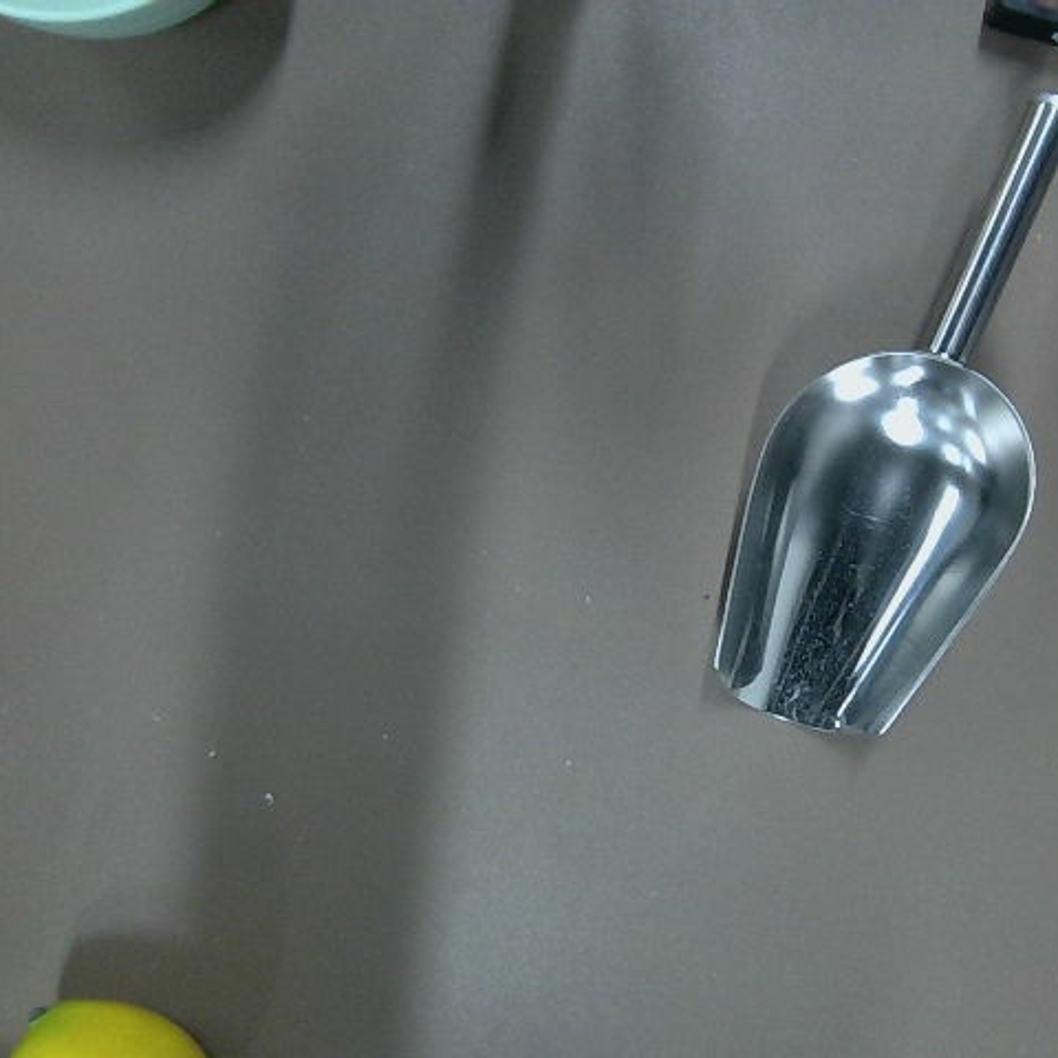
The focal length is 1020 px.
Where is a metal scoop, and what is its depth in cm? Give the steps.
Position in the image: (887, 516)
Endpoints: (849, 361), (1032, 486)
Size in pixels = sqrt((1032 - 849)^2 + (486 - 361)^2) = 222 px
Physical size ≈ 7.8 cm
Depth = focal length * physical size / size in pixels = 1020 * 7.8 / 222 = 35.8 cm
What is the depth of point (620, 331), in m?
0.39
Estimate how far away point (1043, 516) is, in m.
0.40
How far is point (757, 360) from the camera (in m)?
0.39
